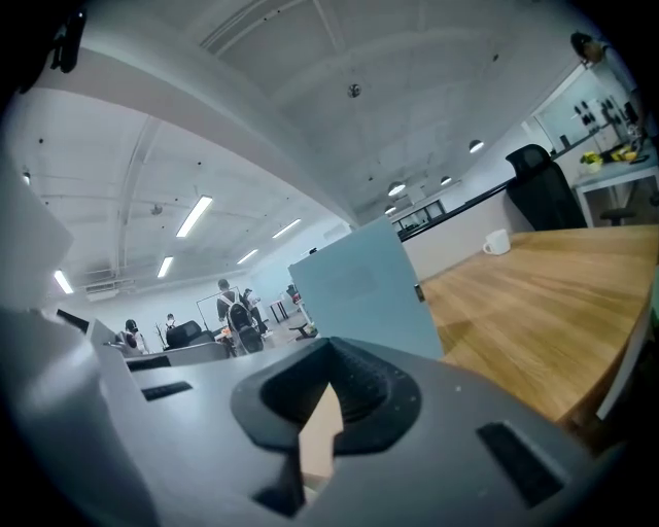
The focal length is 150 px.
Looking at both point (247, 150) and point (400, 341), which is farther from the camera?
point (247, 150)

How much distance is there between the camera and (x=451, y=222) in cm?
68.1

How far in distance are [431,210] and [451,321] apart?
735.5 cm

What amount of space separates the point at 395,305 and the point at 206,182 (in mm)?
3765

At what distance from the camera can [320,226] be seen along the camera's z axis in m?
5.47

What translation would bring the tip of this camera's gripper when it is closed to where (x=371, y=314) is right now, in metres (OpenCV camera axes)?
(0.089, 0.055, 0.185)

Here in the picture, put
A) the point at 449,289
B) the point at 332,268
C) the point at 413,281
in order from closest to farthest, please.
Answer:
the point at 413,281 < the point at 332,268 < the point at 449,289

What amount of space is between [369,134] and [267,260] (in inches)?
211.89

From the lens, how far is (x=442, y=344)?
0.29m

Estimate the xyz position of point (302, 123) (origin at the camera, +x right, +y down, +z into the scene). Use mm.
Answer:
(-492, -2454, 2212)

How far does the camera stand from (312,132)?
2.50 m

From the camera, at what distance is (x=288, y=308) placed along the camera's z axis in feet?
18.48

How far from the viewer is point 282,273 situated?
227.73 inches

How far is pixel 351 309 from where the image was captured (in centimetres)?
30.3

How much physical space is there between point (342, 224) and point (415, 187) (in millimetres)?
3623

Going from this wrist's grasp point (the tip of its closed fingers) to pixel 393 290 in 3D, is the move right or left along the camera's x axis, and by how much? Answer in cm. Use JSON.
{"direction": "right", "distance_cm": 12.7}

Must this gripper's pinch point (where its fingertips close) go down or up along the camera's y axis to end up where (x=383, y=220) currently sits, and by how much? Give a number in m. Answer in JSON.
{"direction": "up", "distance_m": 0.125}

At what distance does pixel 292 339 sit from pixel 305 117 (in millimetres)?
4400

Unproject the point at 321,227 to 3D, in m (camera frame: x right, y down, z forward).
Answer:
(-0.285, -1.152, 5.472)

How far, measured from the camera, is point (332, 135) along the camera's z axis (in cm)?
272.4

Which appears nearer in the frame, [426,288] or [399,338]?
[399,338]

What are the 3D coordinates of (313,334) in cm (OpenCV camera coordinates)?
(-17.6, 80.5, 158.1)

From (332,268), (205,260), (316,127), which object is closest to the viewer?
(332,268)

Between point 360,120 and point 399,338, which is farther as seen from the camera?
point 360,120

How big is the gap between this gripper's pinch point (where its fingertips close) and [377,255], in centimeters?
20.6

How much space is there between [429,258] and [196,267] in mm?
6304

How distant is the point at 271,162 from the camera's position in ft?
4.17
